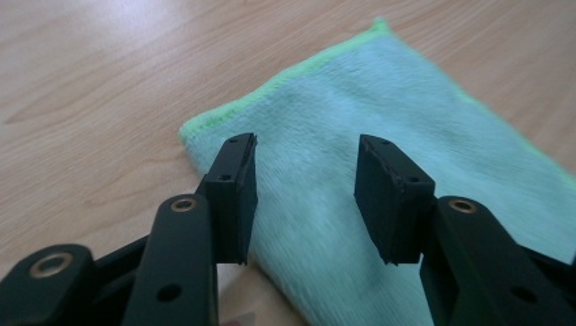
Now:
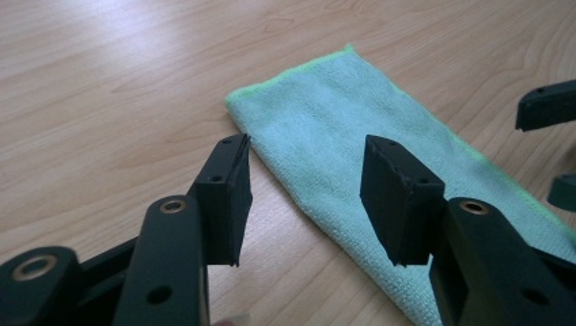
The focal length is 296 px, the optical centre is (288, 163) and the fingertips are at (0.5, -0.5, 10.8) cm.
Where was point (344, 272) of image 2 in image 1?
out of view
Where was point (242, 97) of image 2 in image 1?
[206, 128]
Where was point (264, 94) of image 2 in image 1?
[242, 120]
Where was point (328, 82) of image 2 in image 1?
[348, 88]
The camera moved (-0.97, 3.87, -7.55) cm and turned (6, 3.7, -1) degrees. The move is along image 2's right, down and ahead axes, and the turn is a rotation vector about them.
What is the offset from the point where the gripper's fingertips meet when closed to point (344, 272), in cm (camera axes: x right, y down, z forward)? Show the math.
Match in image 1: out of view, so can't triangulate
Depth by eye ≈ 15.2 cm
Right of the camera = (x - centre x) × depth / focal length = (344 - 288) × 15.2 / 296 = 2.9 cm
Down from the camera = (y - centre y) × depth / focal length = (272 - 163) × 15.2 / 296 = 5.6 cm
From the fingertips = (right, down, depth) - fingertips = (2.9, 5.6, 15.2) - (0.5, -0.5, 10.8) = (2.4, 6.1, 4.4) cm
Between the fingers? no
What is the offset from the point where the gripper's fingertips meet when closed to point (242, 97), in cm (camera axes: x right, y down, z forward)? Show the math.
Match in image 1: (206, 128)
Lens distortion: small
Corrected for the turn = (206, 128) rotated by (-6, -3.7, 1) degrees = (186, 157)
Disparity in y = 157 - 97 = 60 px
Pixels from centre = 157 - 163 = -6 px
Depth = (focal length × move down - pixels from centre × move ahead) / disparity = (296 × 3.87 - (-6) × (-7.55)) / 60 = (1145.52 - 45.3) / 60 = 1100.22 / 60 = 18.3 cm
Right of the camera = (x - centre x) × depth / focal length = (242 - 288) × 18.3 / 296 = -2.8 cm
Down from the camera = (y - centre y) × depth / focal length = (97 - 163) × 18.3 / 296 = -4.1 cm
From the fingertips = (right, down, depth) - fingertips = (-2.8, -4.1, 18.3) - (0.5, -0.5, 10.8) = (-3.3, -3.6, 7.5) cm
Between the fingers? no
